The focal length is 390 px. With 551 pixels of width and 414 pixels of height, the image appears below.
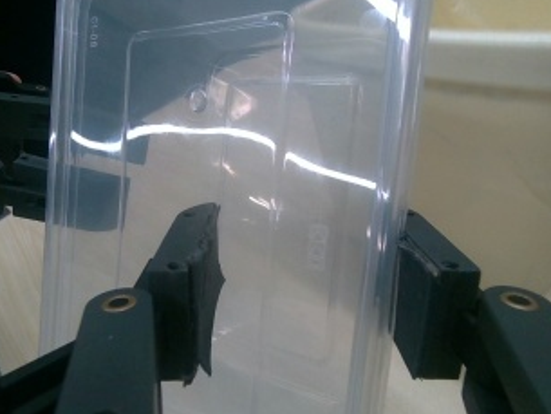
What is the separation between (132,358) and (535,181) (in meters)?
0.173

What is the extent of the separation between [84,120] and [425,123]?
0.478 feet

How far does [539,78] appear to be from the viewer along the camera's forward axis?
13.7cm

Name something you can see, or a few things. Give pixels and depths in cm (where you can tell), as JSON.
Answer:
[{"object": "cream tub", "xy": [528, 140], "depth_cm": 15.7}, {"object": "clear lid", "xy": [237, 212]}]

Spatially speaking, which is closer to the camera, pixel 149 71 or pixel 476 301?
pixel 476 301

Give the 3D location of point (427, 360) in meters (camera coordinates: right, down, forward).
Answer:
(0.029, 0.030, 0.077)

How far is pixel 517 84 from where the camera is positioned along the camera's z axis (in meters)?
0.143

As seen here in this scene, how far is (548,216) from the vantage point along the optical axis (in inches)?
6.94

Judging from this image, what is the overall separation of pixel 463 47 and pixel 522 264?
11.9 centimetres

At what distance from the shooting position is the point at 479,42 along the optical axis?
14.1 centimetres

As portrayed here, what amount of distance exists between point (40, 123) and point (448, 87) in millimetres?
189

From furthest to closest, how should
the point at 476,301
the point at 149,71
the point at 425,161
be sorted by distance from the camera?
the point at 425,161 > the point at 149,71 > the point at 476,301

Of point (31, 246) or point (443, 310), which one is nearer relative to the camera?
point (443, 310)

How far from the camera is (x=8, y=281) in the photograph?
0.327 m

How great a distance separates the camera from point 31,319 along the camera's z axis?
292 millimetres

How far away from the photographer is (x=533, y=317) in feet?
0.214

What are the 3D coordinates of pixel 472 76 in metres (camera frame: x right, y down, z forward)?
(0.074, -0.049, 0.150)

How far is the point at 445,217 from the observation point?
212 millimetres
